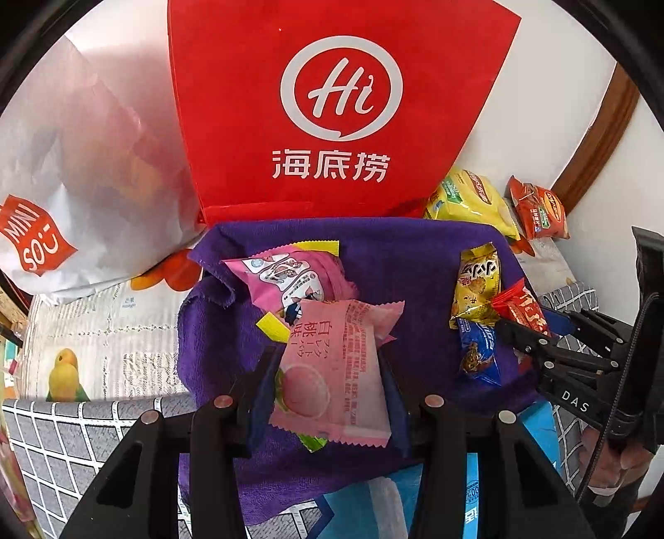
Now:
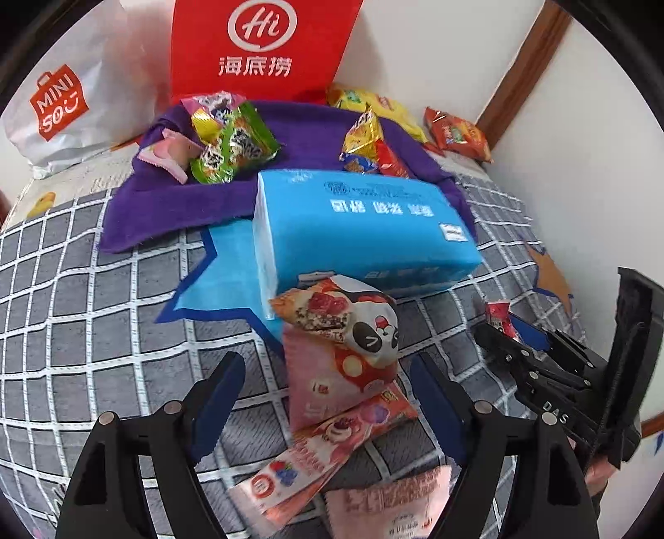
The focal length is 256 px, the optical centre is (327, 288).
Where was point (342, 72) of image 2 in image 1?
hidden
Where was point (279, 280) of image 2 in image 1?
out of view
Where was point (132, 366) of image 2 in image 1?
out of view
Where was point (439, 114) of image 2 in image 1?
[527, 191]
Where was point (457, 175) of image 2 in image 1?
[550, 295]
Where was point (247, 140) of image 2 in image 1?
hidden
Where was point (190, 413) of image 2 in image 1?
on the gripper
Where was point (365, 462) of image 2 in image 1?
out of view
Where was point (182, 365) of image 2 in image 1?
out of view
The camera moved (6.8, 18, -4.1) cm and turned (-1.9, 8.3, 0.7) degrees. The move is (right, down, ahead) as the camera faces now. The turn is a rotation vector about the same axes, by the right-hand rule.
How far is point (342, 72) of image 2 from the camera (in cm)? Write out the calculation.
In image 1: hidden, so can't triangulate
Depth by eye ≈ 33.7 cm
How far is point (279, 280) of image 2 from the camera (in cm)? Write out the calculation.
In image 1: out of view, so can't triangulate
Depth by eye ≈ 11.8 cm
